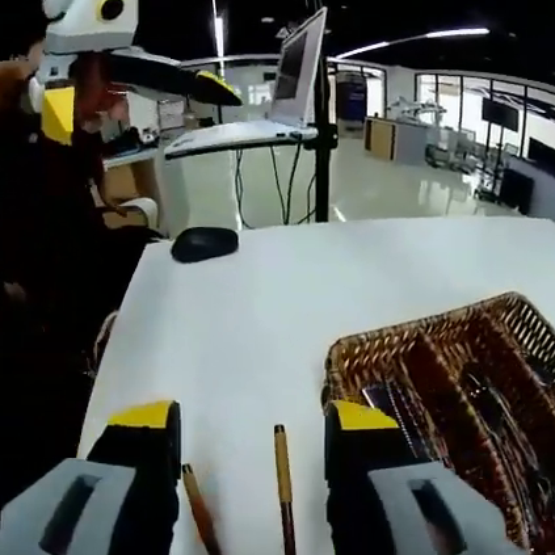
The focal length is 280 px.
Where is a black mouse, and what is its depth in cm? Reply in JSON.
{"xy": [200, 243], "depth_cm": 38.9}
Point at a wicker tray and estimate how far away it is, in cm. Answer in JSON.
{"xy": [436, 362], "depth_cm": 16.9}
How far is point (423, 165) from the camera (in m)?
3.917
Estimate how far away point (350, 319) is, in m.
0.281
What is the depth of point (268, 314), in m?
0.296
